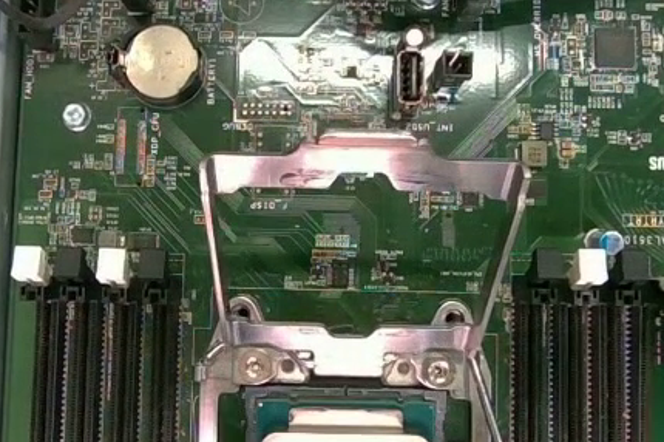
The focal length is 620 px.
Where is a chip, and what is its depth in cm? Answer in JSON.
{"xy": [615, 51], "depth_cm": 16.6}
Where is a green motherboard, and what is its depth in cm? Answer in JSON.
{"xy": [649, 105], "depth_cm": 16.5}
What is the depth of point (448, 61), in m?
0.158
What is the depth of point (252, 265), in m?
0.163
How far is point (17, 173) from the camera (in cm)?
16.5
